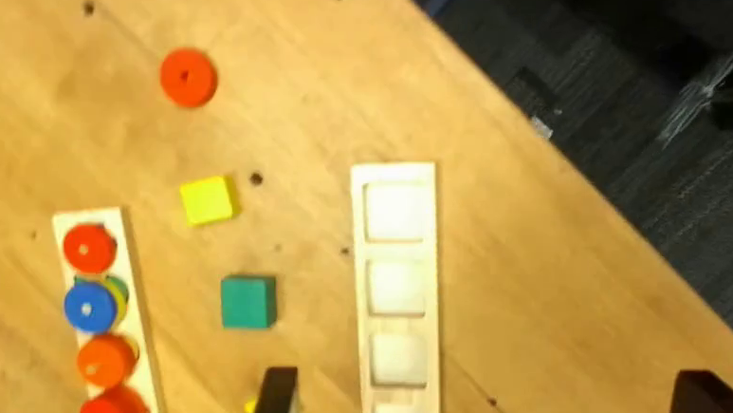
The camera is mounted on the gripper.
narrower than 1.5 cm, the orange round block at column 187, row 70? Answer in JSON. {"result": false}
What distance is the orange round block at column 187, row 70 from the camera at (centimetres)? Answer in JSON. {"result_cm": 45.4}
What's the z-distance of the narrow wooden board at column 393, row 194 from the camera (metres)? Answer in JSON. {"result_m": 0.450}
